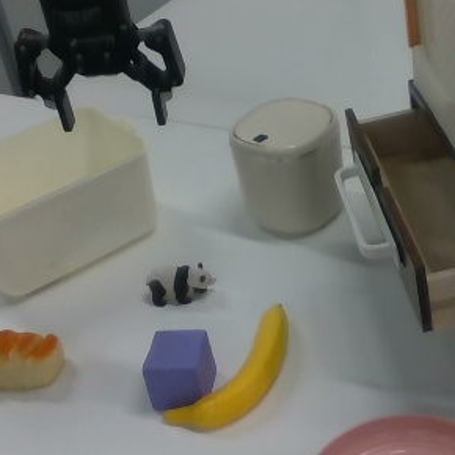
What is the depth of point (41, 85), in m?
0.906
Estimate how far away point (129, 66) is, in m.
0.879
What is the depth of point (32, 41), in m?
0.877
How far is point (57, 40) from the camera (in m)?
0.868
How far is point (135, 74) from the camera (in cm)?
88.5
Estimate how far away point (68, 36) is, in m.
0.838
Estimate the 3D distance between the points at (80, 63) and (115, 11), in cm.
6.6
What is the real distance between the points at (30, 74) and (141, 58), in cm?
10.4
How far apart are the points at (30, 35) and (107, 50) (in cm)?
7.8
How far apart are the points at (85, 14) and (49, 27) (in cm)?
4.6
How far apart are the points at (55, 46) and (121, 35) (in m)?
0.063
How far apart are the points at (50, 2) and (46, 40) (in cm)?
6.4
